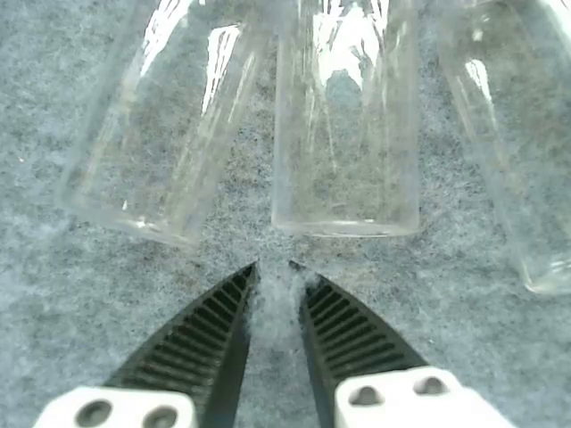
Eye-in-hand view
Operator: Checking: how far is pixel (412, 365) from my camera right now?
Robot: 9 centimeters
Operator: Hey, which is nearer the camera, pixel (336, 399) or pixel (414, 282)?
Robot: pixel (336, 399)
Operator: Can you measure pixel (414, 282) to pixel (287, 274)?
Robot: 4 centimeters
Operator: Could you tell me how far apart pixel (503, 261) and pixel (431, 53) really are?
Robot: 7 centimeters
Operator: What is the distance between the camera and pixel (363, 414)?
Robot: 7 centimeters
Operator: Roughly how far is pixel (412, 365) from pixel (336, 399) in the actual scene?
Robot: 2 centimeters
